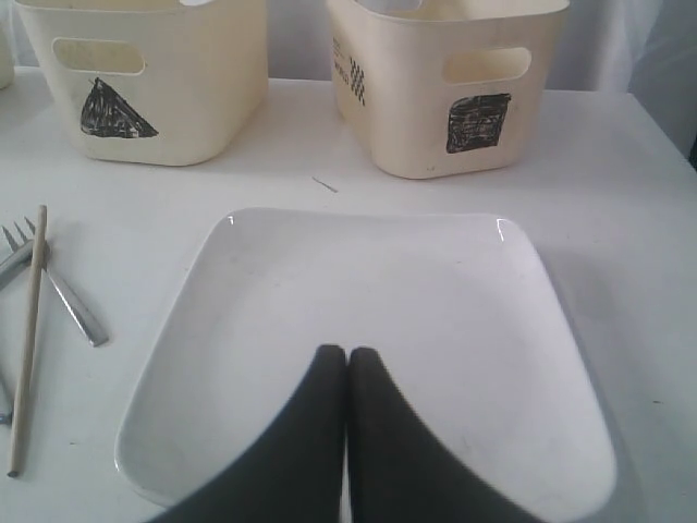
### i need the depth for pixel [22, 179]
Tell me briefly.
Maybe 0.528 m.

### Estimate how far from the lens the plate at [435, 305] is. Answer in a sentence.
The depth is 0.374 m.

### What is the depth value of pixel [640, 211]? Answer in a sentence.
Its depth is about 0.467 m.

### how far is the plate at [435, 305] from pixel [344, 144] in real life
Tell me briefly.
Straight line: 0.264 m.

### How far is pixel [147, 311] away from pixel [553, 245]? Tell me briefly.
Close to 0.312 m.

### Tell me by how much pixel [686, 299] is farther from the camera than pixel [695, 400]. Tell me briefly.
0.067 m.

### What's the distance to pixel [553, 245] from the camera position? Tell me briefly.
About 0.430 m from the camera.

